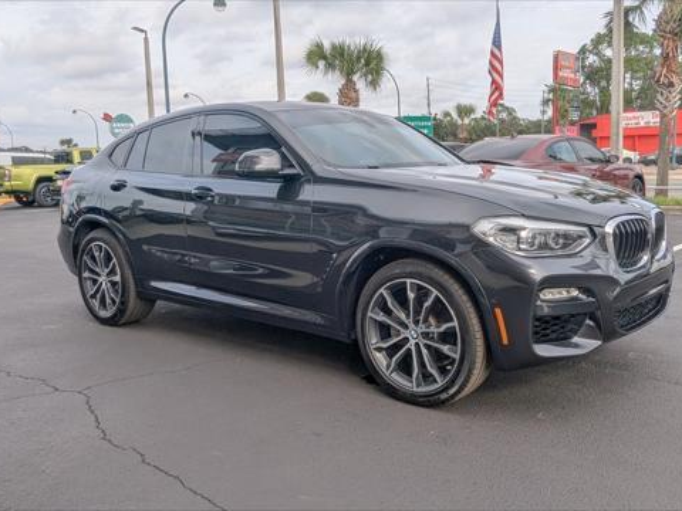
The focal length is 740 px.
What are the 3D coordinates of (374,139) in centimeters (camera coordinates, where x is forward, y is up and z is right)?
(503, 78, 23)

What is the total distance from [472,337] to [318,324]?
1045 mm

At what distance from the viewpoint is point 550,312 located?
3.60m

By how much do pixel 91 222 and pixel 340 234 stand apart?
2678 millimetres

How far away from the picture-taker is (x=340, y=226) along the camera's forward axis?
13.8 feet

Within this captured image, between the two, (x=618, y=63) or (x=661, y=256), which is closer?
(x=661, y=256)

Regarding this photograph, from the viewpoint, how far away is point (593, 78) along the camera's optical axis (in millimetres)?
74146

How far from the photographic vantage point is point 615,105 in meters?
16.9

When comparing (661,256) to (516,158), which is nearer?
(661,256)

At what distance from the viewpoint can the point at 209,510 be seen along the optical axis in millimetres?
3015

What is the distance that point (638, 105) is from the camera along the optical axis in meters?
76.3

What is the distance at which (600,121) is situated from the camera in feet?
193

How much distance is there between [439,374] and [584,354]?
75 cm

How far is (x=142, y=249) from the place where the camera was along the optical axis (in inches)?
218

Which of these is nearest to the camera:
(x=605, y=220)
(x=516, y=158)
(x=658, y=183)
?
(x=605, y=220)

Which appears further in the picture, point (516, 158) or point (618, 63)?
point (618, 63)

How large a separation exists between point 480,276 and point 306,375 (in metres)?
1.45

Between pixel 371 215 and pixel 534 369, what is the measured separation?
4.85 feet

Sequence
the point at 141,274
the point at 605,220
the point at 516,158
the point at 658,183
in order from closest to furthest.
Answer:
the point at 605,220, the point at 141,274, the point at 516,158, the point at 658,183

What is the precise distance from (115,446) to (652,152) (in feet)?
192

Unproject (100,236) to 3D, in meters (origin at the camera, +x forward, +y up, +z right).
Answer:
(5.88, 0.15, -1.87)

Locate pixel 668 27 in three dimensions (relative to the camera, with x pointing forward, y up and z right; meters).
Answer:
(15.79, 4.91, 7.05)

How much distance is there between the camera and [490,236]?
367cm
